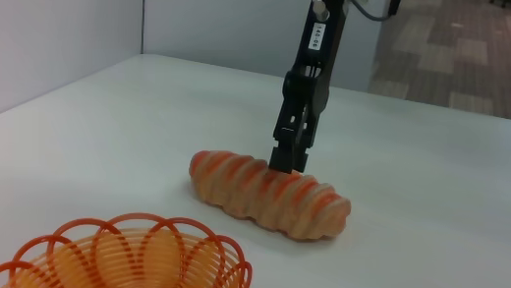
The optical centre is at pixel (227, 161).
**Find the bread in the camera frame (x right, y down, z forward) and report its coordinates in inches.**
(2.1, 1.3, 17.6)

